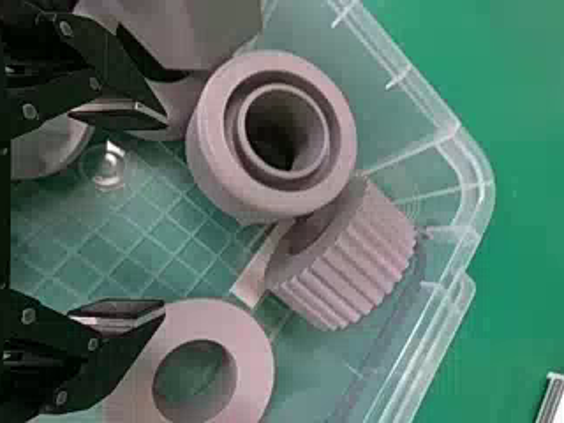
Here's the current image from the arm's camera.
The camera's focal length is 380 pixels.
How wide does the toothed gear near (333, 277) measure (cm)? 9.6
